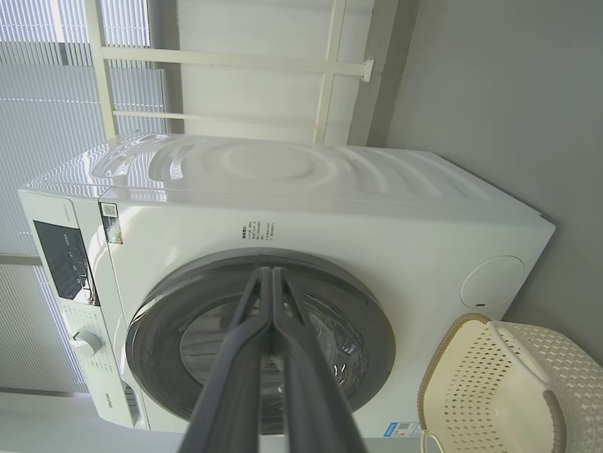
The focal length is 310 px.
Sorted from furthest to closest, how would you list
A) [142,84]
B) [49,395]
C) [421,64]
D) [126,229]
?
1. [49,395]
2. [142,84]
3. [421,64]
4. [126,229]

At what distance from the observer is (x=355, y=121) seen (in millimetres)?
1208

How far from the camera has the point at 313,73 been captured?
1.110 metres

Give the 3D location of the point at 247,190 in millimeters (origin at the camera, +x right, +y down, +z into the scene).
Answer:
(-81, -53, 455)

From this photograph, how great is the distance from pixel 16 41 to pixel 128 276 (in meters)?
1.254

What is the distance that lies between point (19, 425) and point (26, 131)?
5.789 ft

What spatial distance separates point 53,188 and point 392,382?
0.680 m

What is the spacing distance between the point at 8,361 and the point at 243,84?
2.158 meters

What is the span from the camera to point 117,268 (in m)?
0.428

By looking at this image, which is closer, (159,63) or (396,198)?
(396,198)

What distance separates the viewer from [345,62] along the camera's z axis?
1156 mm

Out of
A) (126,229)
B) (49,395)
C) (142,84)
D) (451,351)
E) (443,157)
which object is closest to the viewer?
(126,229)

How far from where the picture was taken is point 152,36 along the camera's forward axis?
101.1 centimetres

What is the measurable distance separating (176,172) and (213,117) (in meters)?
0.721

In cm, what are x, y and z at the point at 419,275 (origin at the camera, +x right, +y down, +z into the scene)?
(17.9, 7.5, 49.9)

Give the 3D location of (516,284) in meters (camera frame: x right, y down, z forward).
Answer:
(0.341, 0.092, 0.529)

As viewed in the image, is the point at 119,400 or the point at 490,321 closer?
the point at 490,321

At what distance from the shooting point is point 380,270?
48.6 centimetres

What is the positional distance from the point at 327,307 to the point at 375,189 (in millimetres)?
203

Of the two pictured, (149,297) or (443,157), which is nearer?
(149,297)

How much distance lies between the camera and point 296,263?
1.385ft

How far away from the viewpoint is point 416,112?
0.950 meters

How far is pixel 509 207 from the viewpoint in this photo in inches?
20.05
